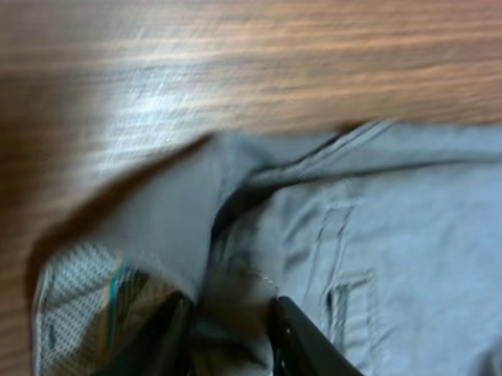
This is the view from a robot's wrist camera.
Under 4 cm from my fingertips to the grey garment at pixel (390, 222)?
No.
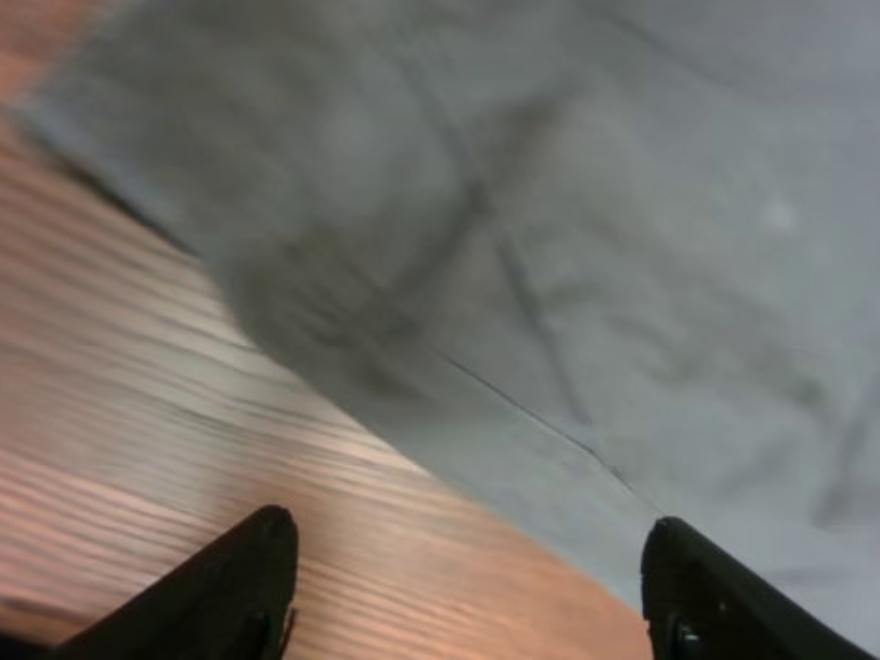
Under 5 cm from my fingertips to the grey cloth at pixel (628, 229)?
No.
